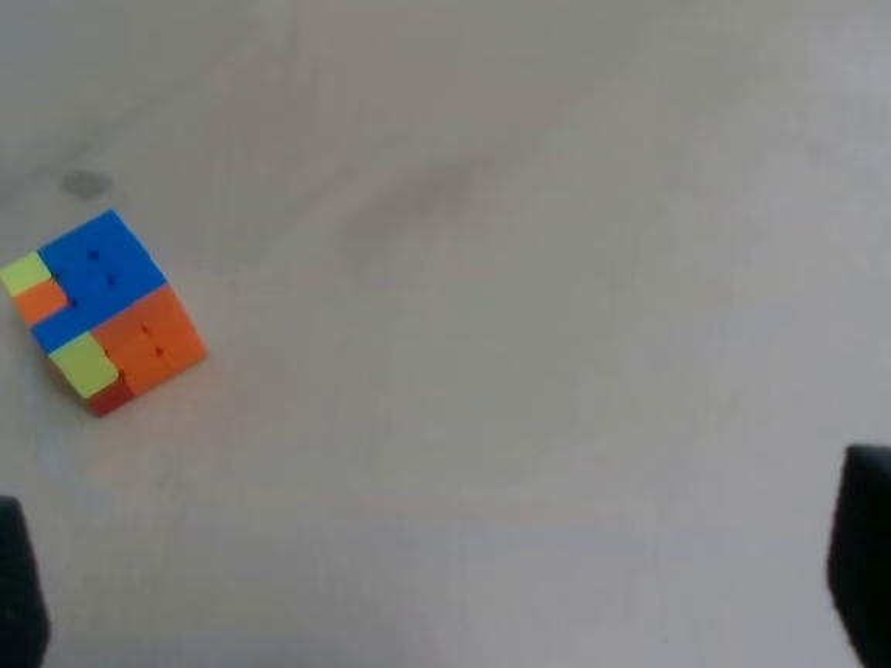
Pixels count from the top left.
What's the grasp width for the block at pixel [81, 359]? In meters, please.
Around 0.019 meters across.
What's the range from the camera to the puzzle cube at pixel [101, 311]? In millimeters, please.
Roughly 392 millimeters from the viewpoint.
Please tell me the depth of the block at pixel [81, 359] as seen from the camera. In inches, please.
15.5 inches from the camera.
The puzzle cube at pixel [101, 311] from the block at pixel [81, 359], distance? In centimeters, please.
Roughly 2.2 centimeters.
